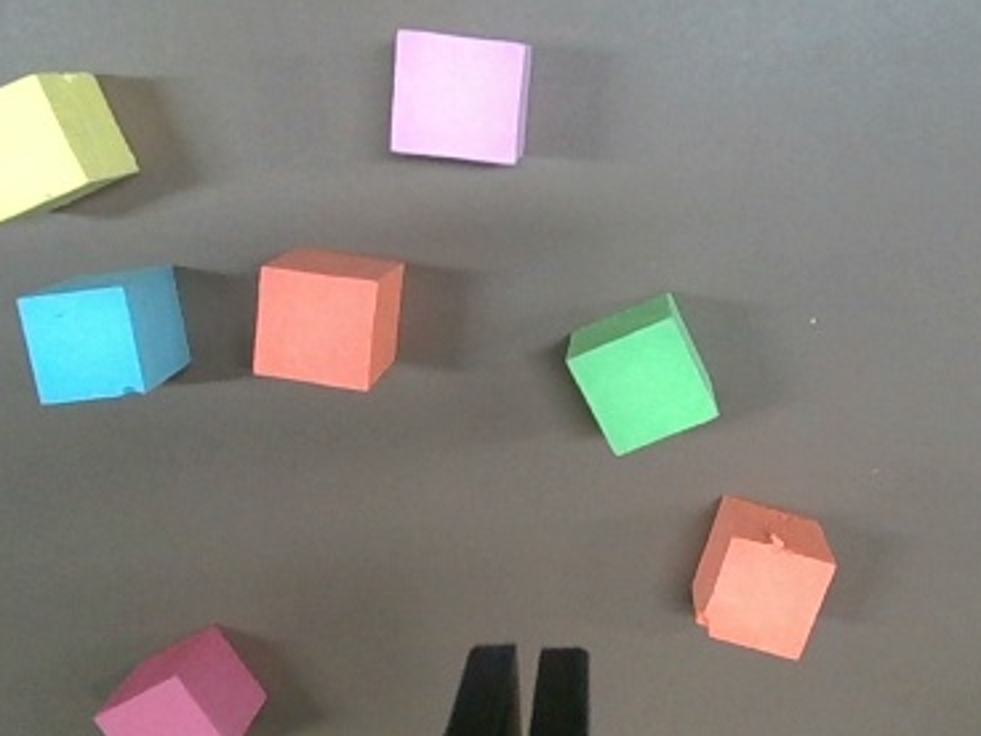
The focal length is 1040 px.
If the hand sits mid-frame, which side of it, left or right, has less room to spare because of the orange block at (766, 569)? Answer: right
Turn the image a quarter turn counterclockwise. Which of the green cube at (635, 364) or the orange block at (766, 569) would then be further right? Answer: the orange block
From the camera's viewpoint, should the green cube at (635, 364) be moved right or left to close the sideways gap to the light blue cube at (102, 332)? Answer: left
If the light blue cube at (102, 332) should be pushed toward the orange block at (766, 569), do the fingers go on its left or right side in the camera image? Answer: left
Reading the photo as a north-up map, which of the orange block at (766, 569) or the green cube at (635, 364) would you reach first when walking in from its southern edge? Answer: the orange block
